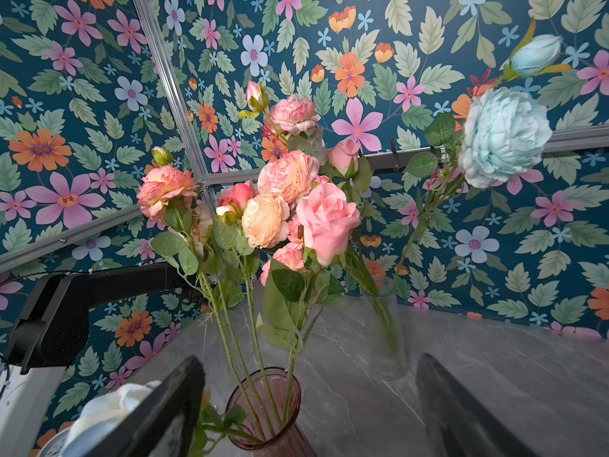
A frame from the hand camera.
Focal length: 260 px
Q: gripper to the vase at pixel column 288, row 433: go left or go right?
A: Left.
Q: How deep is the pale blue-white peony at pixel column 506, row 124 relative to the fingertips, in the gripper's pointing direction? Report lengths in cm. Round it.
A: 15cm.
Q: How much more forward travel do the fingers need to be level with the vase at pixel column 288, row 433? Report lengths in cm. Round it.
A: 10cm.
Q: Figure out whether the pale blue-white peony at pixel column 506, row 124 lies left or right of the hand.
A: Right.
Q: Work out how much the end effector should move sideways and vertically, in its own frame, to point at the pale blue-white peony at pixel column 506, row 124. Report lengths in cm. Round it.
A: Right: 16cm / up: 6cm.
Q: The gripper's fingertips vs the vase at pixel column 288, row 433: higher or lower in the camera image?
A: Higher.
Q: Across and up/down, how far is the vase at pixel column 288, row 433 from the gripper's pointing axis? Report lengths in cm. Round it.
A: Left: 2cm / down: 25cm.
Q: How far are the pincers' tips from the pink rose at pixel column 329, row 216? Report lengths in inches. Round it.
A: 5in.
